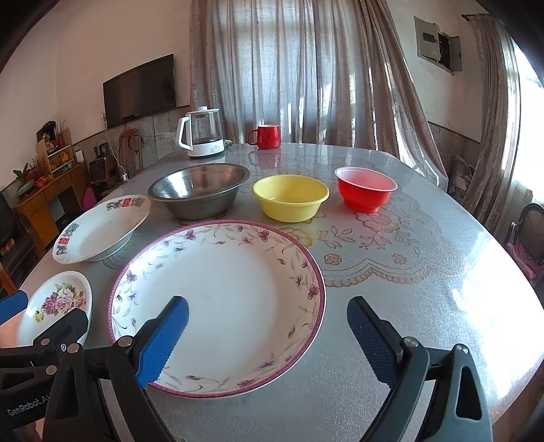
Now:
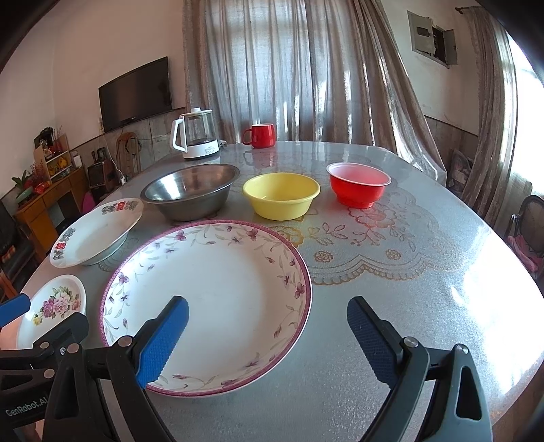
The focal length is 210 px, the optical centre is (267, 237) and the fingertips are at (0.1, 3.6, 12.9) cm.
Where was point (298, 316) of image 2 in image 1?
[313, 317]
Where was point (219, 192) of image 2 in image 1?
[229, 192]
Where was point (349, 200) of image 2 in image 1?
[356, 204]
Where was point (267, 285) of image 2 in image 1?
[279, 286]
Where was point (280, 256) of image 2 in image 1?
[292, 257]
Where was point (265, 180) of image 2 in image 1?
[274, 182]
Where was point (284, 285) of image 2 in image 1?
[297, 287]
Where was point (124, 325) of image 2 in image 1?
[132, 325]
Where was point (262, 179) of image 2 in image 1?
[272, 180]
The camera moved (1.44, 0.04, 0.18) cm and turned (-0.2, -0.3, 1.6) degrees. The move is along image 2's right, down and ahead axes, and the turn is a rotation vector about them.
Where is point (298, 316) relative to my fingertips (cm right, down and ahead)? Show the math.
In image 1: (313, 317)
Lens distortion: too large to triangulate
Depth by eye ≈ 15.3 cm
Right of the camera ≈ 2.4 cm
Down from the camera ≈ 6.1 cm
From the fingertips = (right, down, depth) − fingertips = (2.4, 6.1, 15.3) − (0.1, 3.6, 12.9) = (2.3, 2.5, 2.4) cm
Between the fingers? no
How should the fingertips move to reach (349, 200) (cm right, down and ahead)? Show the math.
In image 1: (356, 204)
Lens distortion: small
Corrected for the turn = (356, 204) rotated by (0.2, 0.3, -1.6) degrees = (356, 201)
Disparity in x = 356 − 349 = 7 px, too small to triangulate
Depth by eye ≈ 32.1 cm
Right of the camera ≈ 13.4 cm
Down from the camera ≈ -6.2 cm
From the fingertips = (right, down, depth) − fingertips = (13.4, -6.2, 32.1) − (0.1, 3.6, 12.9) = (13.3, -9.8, 19.2) cm
Between the fingers? no
